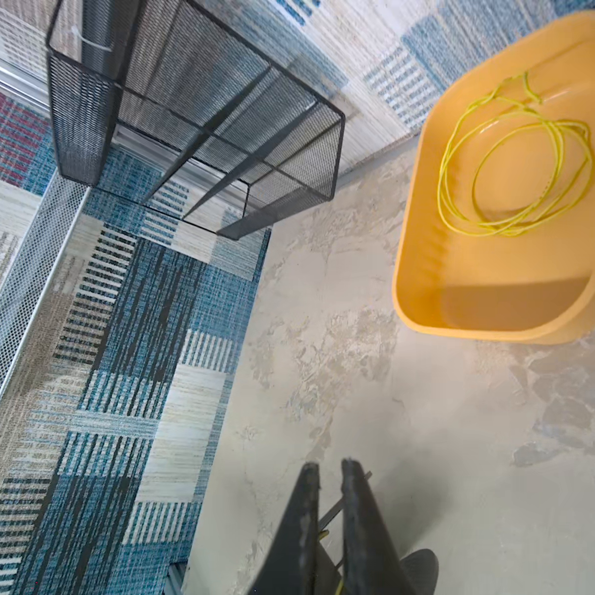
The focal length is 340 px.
<question>What lateral correction lines the TCP up with the yellow bin at x=526, y=288?</question>
<answer>right 170 mm</answer>
<question>Going 400 mm along the direction the fingers point: short of the yellow bin at x=526, y=288 still?</question>
<answer>no</answer>
